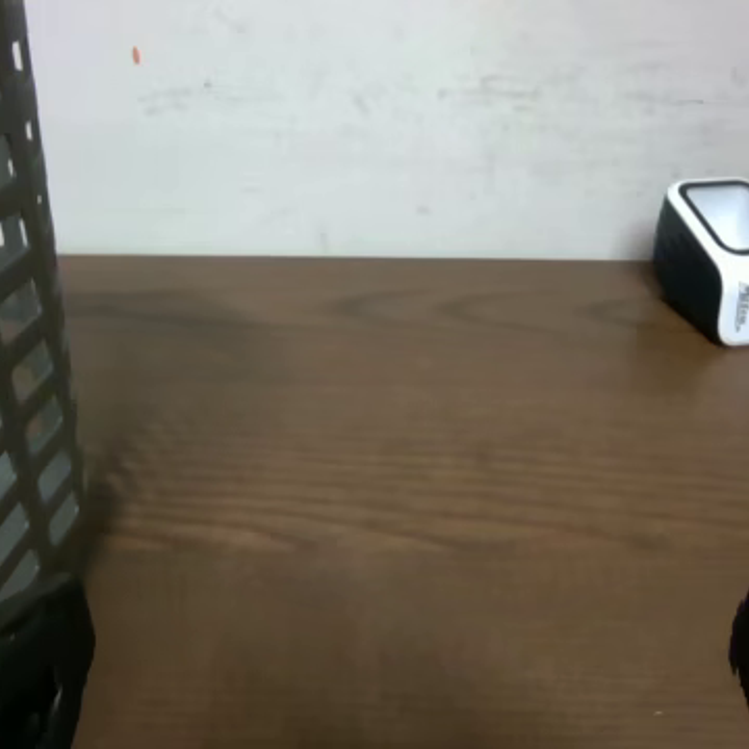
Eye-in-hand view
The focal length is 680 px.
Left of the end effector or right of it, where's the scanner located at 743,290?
right
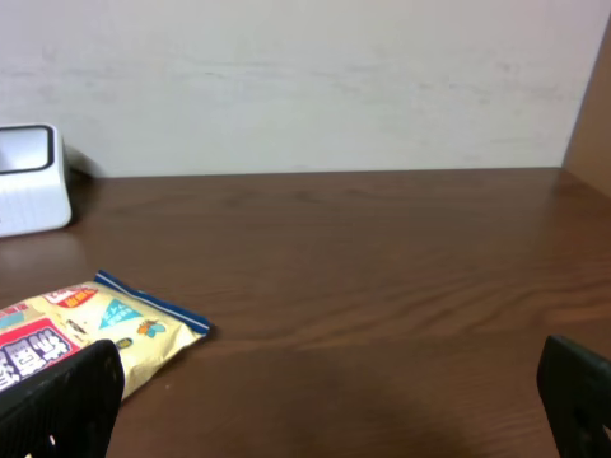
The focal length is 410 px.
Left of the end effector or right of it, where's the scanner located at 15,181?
left
